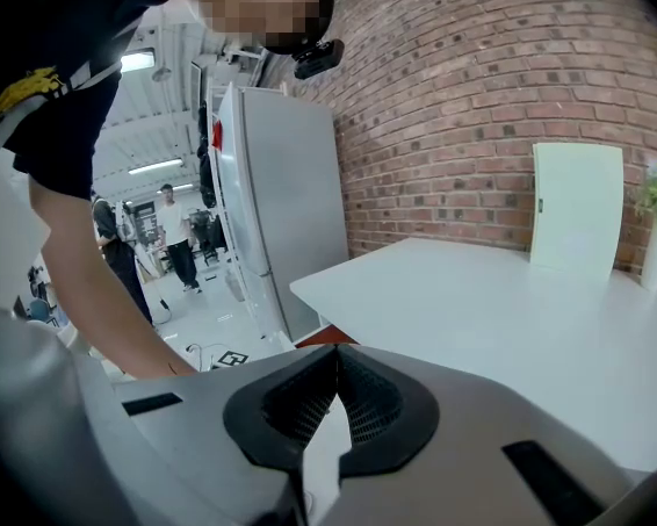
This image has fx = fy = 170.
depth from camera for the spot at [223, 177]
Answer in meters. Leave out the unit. 0.860
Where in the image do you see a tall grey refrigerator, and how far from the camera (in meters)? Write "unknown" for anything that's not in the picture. [282, 201], 0.748 m
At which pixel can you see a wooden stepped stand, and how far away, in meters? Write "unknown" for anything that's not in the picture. unknown
